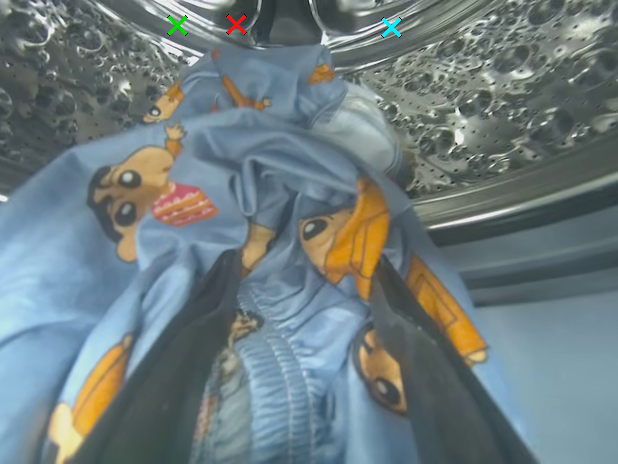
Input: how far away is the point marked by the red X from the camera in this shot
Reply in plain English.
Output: 0.320 meters from the camera.
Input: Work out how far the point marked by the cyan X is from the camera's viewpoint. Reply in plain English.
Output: Roughly 0.289 meters from the viewpoint.
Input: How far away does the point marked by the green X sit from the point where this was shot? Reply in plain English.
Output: Maybe 0.314 meters.
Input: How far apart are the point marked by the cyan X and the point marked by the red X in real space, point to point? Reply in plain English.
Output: Roughly 0.159 meters in a straight line.
